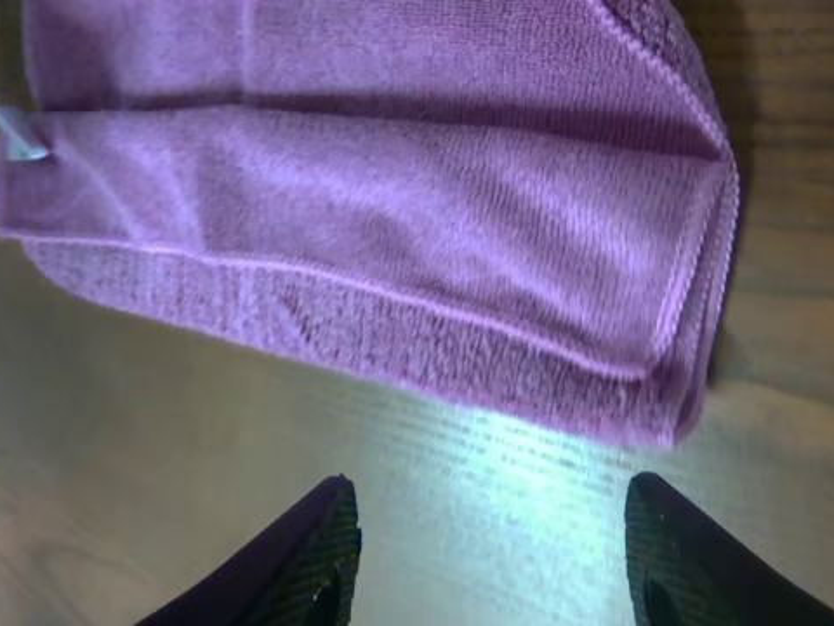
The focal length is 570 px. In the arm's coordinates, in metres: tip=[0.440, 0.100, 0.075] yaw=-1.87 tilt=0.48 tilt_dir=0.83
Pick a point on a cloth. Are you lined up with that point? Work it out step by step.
Cloth: at (398, 190)
Spot straight below the gripper: (589, 389)
Offset right in the image ≈ -0.061 m
Offset up in the image ≈ 0.051 m
Image right, in the arm's axes = (cos(yaw), sin(yaw)) = (cos(-1.87), sin(-1.87)) = (-0.295, -0.956)
Image up, in the arm's axes = (-sin(yaw), cos(yaw)) = (0.956, -0.295)
Move = offset right × image right + offset up × image up = -0.061 × (-0.295, -0.956) + 0.051 × (0.956, -0.295) = (0.067, 0.043) m
New position = tip + move = (0.440, 0.100) + (0.067, 0.043) = (0.507, 0.143) m
Length of the move = √(0.067² + 0.043²) = 0.080 m
Lined up (within 0.02 m)? 0.080 ≥ 0.02, so no
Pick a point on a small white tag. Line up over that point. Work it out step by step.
Small white tag: at (9, 119)
Spot straight below the gripper: (589, 389)
Offset right in the image ≈ -0.257 m
Offset up in the image ≈ 0.079 m
Image right, in the arm's axes = (cos(yaw), sin(yaw)) = (cos(-1.87), sin(-1.87)) = (-0.295, -0.956)
Image up, in the arm's axes = (-sin(yaw), cos(yaw)) = (0.956, -0.295)
Move = offset right × image right + offset up × image up = -0.257 × (-0.295, -0.956) + 0.079 × (0.956, -0.295) = (0.151, 0.222) m
New position = tip + move = (0.440, 0.100) + (0.151, 0.222) = (0.591, 0.322) m
Length of the move = √(0.151² + 0.222²) = 0.268 m
Lined up already (within 0.02 m)? 0.268 ≥ 0.02, so no
